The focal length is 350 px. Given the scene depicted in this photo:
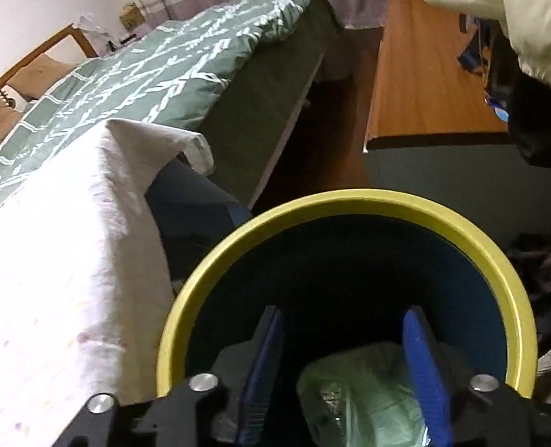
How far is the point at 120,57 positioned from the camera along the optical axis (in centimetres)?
197.2

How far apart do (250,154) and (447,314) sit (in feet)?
2.94

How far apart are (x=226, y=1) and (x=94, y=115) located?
6.546 feet

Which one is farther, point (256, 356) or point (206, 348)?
point (206, 348)

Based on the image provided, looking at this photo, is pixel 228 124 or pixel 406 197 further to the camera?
pixel 228 124

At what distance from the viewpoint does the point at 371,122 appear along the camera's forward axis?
21.32 inches

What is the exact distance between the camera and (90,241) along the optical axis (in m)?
0.26

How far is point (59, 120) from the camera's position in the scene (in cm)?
156.2

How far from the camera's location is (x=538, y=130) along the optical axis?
0.26 metres

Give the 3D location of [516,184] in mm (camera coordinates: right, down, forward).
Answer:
(379, -65, 461)

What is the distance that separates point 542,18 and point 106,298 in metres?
0.32

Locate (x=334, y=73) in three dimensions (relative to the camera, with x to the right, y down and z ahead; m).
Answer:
(0.346, -0.959, 2.070)

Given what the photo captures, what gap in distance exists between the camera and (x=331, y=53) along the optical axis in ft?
6.55

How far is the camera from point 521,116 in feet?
0.86

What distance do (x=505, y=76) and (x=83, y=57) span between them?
3220mm

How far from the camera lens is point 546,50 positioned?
0.423ft

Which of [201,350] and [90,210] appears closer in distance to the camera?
[201,350]
